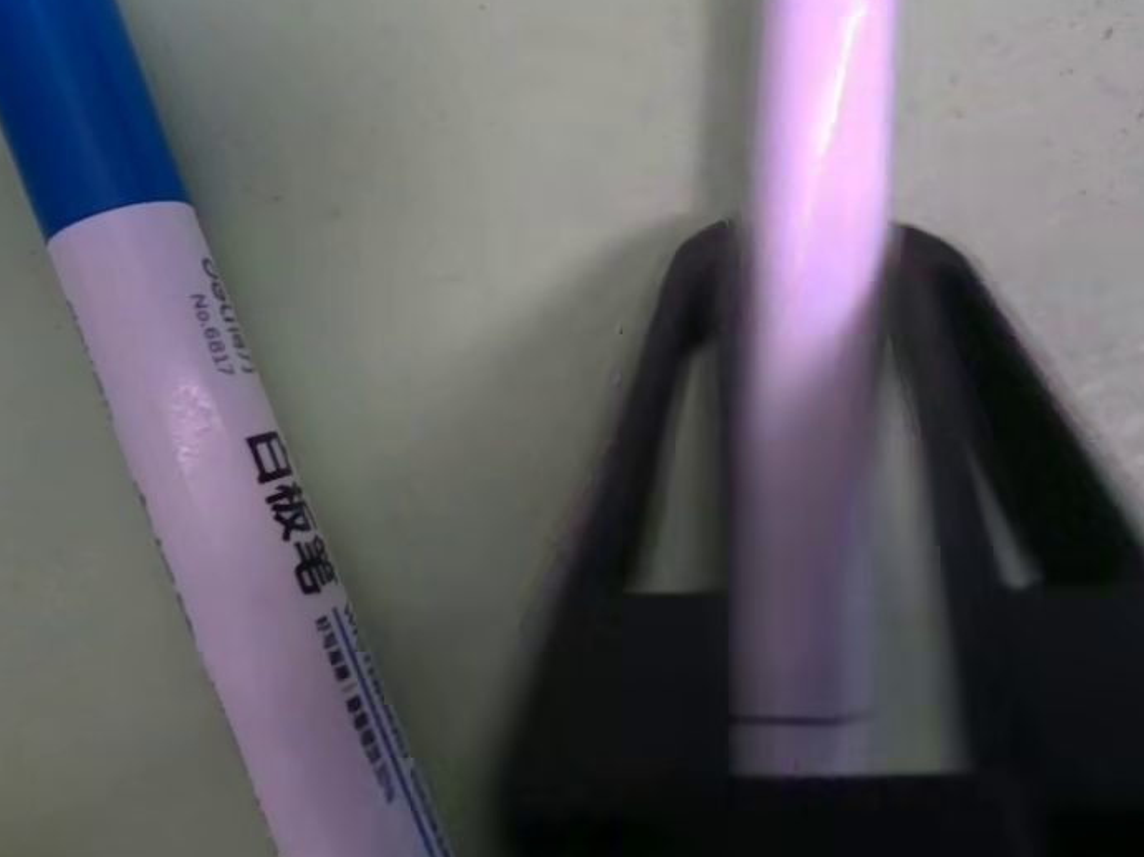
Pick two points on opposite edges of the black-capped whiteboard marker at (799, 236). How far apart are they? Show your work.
Actual size ≈ 1.6 cm
Edge pixels: (745, 234), (887, 241)
Size in the image = √((887 - 745)² + (241 - 234)²) = 142 px
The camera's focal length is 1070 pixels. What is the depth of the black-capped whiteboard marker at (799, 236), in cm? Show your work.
Distance from the camera = focal length · actual size / size in the image = 1070 · 1.6 / 142 = 12.1 cm
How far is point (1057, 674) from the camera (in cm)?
7.1
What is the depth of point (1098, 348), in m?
0.135
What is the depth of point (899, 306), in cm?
11.4
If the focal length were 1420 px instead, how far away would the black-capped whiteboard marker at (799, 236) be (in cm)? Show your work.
Distance from the camera = focal length · actual size / size in the image = 1420 · 1.6 / 142 = 16.0 cm
